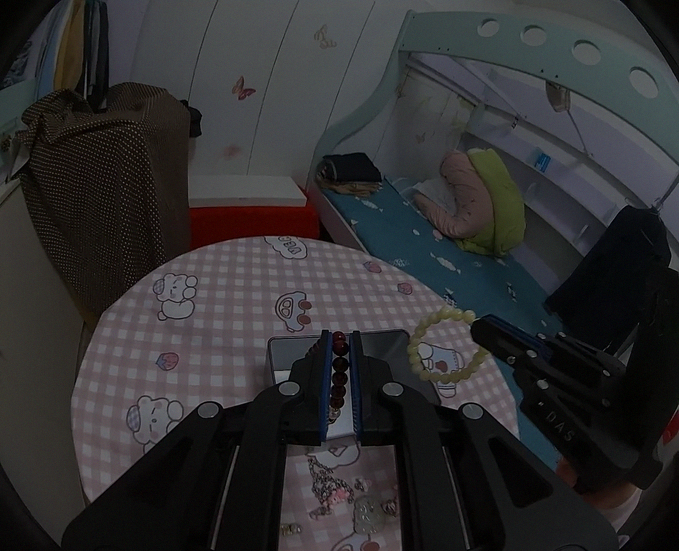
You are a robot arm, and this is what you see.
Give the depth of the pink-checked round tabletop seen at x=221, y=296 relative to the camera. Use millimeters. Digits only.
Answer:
307
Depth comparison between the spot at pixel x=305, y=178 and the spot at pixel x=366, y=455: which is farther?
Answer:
spot at pixel x=305, y=178
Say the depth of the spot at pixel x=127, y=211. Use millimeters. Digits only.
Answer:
490
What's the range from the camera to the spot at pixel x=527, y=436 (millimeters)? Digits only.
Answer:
514
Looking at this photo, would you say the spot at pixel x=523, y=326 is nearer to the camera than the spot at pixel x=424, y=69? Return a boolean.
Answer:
true
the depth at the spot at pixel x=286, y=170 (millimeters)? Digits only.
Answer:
1432
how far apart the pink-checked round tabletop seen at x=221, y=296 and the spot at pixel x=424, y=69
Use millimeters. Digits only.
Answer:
1720
